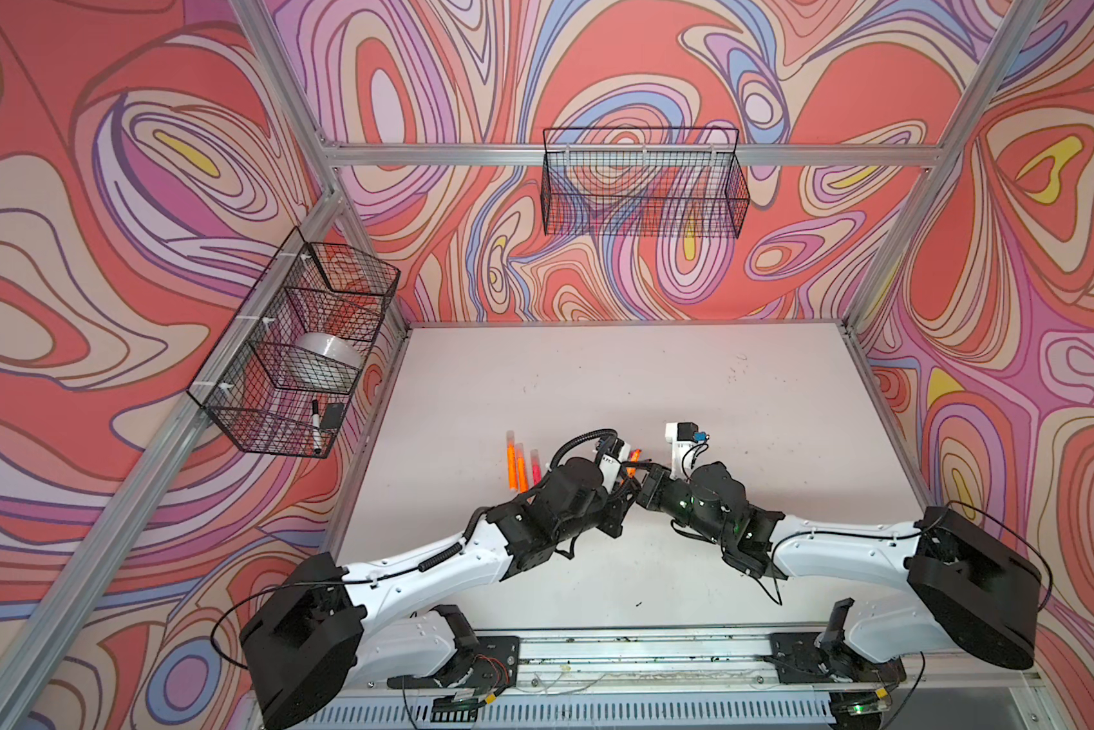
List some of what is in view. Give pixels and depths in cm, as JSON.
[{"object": "white tape roll", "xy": [330, 351], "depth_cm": 74.3}, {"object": "aluminium front rail", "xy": [682, 659], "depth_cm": 75.9}]
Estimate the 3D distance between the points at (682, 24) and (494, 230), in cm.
54.4
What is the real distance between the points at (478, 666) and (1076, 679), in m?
0.879
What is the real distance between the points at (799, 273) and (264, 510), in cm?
121.1
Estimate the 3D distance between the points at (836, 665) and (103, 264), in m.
1.031
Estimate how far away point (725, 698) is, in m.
0.719
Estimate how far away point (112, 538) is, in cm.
50.1
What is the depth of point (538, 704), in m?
0.708
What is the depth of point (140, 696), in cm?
55.5
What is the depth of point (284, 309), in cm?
77.6
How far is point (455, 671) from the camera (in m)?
0.645
